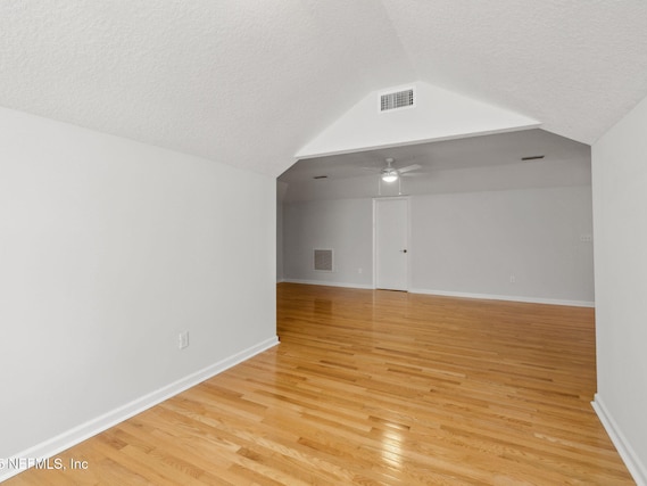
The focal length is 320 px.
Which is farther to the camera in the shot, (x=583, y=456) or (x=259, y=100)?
(x=259, y=100)

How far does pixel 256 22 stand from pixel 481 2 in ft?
3.69

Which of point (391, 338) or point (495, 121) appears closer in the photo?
point (495, 121)

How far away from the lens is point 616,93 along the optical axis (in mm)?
1553

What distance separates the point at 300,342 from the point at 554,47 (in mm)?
3432

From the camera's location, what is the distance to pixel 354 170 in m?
5.44

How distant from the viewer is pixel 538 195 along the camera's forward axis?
584 centimetres

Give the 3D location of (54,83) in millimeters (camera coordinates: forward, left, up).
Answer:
(1638, 1377, 815)

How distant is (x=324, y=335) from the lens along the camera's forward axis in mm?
4079

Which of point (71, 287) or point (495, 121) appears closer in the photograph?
point (71, 287)

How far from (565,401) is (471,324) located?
2.10 meters

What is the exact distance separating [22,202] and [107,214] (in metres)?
0.44

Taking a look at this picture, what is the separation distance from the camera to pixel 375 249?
7.45m

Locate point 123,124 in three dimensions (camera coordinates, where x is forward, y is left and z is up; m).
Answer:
(2.09, 1.31, 0.78)

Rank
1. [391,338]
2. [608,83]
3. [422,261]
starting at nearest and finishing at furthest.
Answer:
[608,83] → [391,338] → [422,261]

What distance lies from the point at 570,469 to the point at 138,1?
3130mm

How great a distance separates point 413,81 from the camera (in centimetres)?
276

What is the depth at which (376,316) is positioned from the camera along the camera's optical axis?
498cm

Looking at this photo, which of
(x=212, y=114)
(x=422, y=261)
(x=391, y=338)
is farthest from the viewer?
(x=422, y=261)

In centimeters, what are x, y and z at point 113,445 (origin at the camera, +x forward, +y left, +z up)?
(193, 127, -122)

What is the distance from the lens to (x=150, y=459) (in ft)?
5.94

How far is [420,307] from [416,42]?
439cm

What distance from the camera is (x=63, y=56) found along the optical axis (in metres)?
1.52
